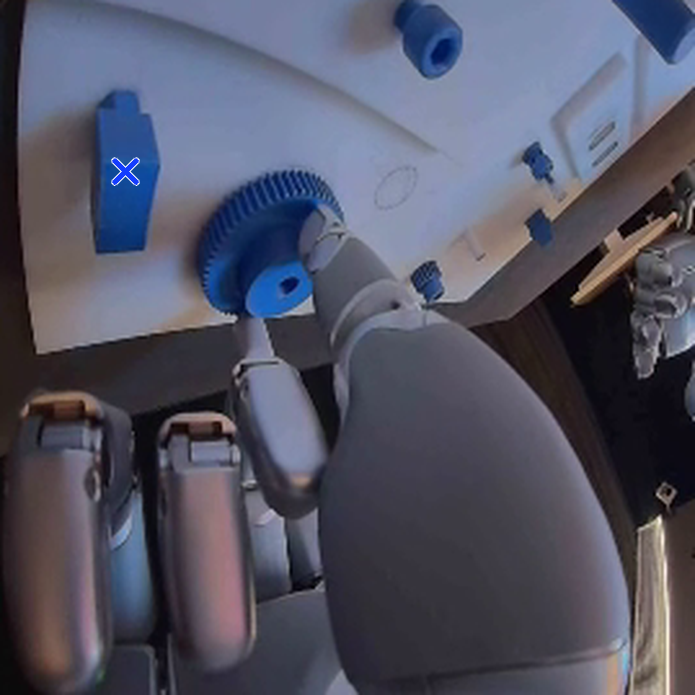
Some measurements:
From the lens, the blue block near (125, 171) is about 55 mm away.
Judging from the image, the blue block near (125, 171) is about 31 mm long.
